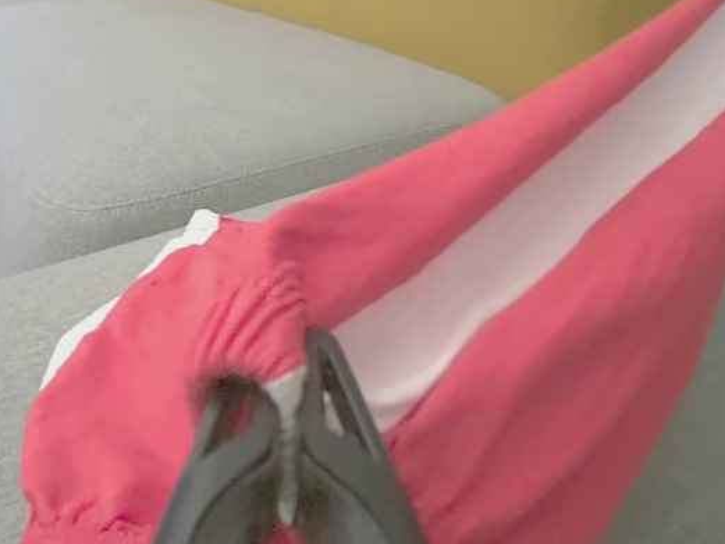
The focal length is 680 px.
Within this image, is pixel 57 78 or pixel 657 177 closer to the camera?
pixel 657 177

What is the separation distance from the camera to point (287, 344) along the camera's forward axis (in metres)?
0.091

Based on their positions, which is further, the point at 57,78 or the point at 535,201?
the point at 57,78

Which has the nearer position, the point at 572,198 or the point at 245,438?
the point at 245,438

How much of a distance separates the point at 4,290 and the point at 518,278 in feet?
1.055

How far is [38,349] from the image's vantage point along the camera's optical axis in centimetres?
30.1

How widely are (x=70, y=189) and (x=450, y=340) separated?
522 mm

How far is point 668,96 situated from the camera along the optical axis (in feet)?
0.685

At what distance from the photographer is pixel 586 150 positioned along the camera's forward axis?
179 millimetres

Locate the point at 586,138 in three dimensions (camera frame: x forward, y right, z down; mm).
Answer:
(181, 56, -34)

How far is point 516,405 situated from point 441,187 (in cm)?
4.6

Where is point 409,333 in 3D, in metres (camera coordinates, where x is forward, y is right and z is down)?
(0.128, 0.008, 0.011)

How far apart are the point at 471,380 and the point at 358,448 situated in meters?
0.052

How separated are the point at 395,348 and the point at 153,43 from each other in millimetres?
883

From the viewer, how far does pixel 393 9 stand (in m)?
1.009

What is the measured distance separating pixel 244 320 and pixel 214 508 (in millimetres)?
31

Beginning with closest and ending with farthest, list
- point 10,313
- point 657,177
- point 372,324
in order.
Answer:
1. point 372,324
2. point 657,177
3. point 10,313

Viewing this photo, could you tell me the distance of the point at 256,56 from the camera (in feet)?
2.750

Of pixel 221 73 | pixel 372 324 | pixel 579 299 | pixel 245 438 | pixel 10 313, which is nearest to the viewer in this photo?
pixel 245 438

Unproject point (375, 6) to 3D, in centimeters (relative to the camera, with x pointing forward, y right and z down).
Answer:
(104.8, 1.6, -40.1)

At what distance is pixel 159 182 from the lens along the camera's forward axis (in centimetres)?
57.9

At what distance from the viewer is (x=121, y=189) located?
56.7 centimetres

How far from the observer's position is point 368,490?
0.073m
